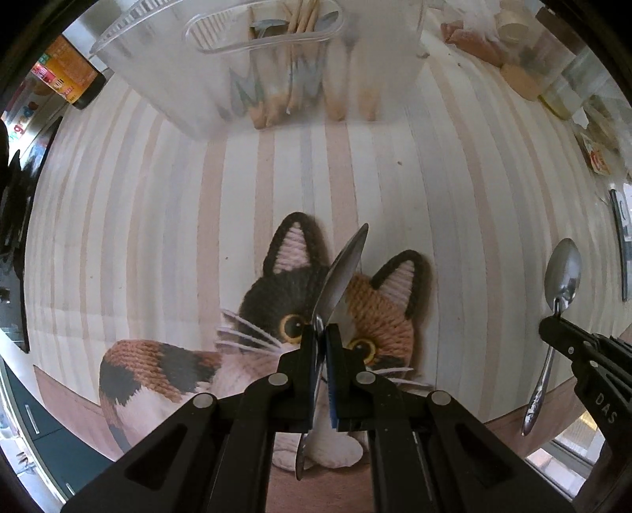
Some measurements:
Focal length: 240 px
the surface at column 138, row 391 z-depth (cm): 12.4
the surface at column 410, row 84 z-depth (cm): 13.6
the surface at column 403, row 365 z-depth (cm): 12.3
the surface at column 510, row 339 z-depth (cm): 12.2
the surface at column 517, row 348 z-depth (cm): 12.1
